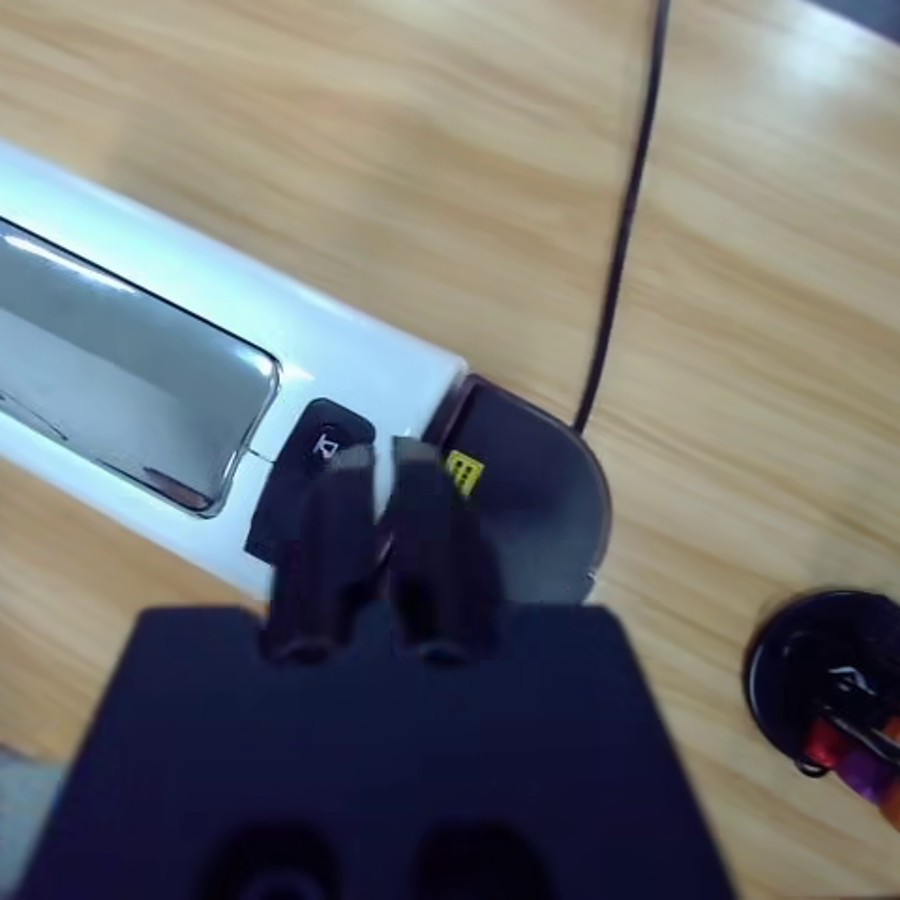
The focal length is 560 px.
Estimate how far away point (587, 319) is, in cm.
35.0
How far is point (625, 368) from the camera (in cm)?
34.8
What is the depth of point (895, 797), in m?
0.251
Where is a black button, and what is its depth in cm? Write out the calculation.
Location: (329, 430)
Edges: (246, 540), (350, 410)
Size in pixels = sqrt((350 - 246)**2 + (540 - 410)**2) = 166 px
Actual size ~ 4.6 cm
Depth = focal length * actual size / size in pixels = 560 * 4.6 / 166 = 15.5 cm
